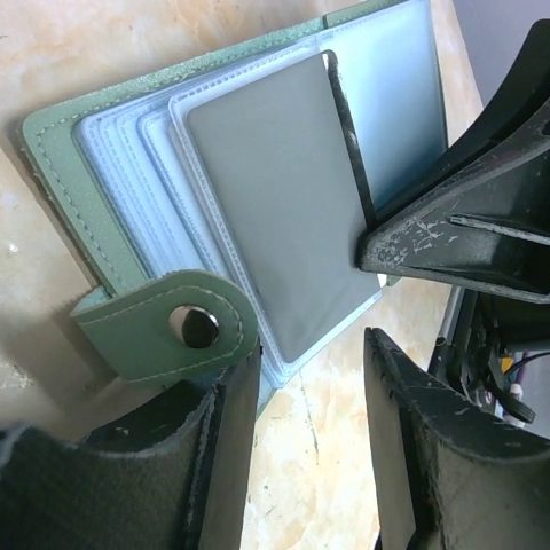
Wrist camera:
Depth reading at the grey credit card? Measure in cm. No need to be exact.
Somewhere near 15cm.
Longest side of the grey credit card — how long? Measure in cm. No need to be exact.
It comes to about 9cm.
